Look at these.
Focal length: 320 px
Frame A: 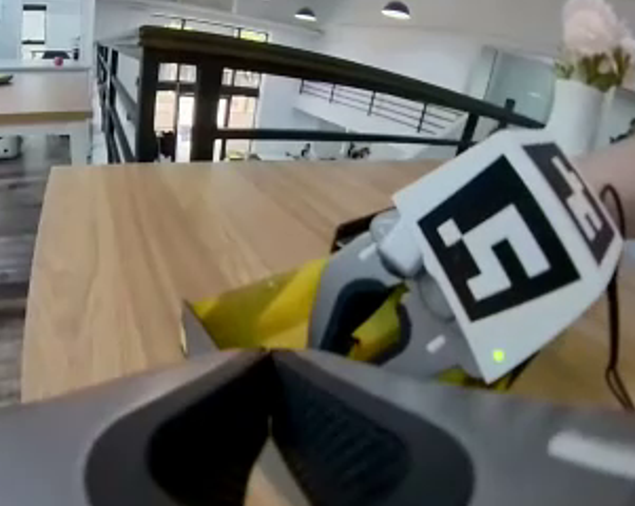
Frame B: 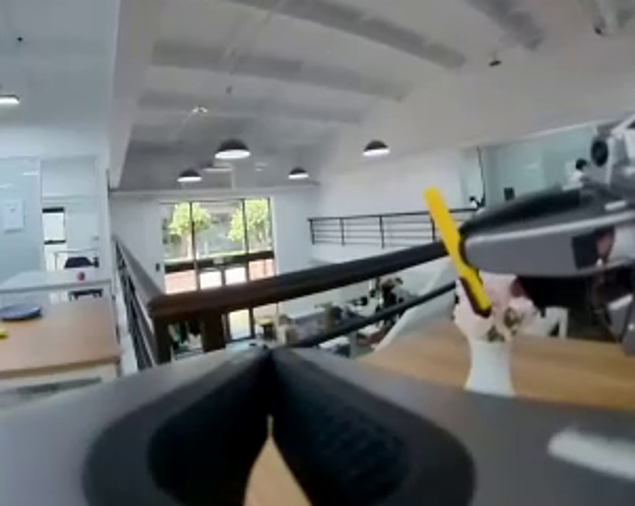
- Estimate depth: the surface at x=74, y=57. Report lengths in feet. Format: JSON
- {"answer_ft": 10.1}
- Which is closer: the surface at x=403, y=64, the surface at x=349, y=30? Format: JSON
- {"answer": "surface at x=349, y=30"}
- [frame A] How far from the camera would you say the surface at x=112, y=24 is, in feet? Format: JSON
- {"answer_ft": 14.8}
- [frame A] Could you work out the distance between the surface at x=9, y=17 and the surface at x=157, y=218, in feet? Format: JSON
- {"answer_ft": 16.9}
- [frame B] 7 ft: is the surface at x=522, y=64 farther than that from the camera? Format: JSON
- {"answer": true}
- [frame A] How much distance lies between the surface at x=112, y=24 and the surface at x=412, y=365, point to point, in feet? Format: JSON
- {"answer_ft": 24.8}
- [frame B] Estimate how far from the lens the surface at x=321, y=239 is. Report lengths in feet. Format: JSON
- {"answer_ft": 25.0}
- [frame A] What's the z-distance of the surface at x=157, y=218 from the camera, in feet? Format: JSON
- {"answer_ft": 1.3}
